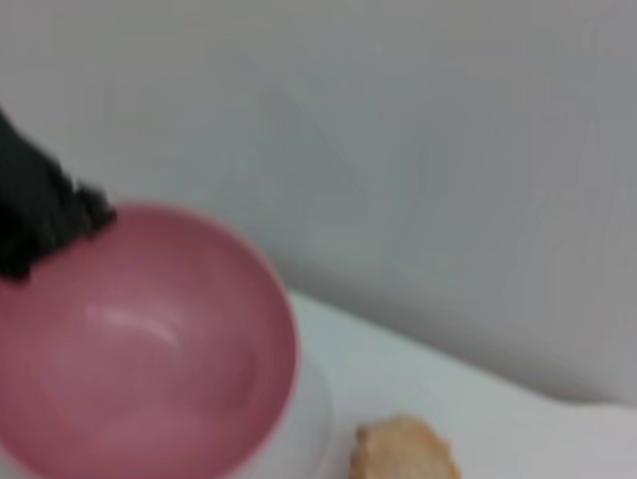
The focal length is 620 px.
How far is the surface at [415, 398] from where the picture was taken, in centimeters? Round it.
42 centimeters

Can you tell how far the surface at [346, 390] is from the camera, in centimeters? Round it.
42 centimeters

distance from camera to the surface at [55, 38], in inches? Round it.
20 inches

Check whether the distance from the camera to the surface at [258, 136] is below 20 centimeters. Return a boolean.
false

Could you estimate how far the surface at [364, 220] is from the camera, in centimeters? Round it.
45 centimeters

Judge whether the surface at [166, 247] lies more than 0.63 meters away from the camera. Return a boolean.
false

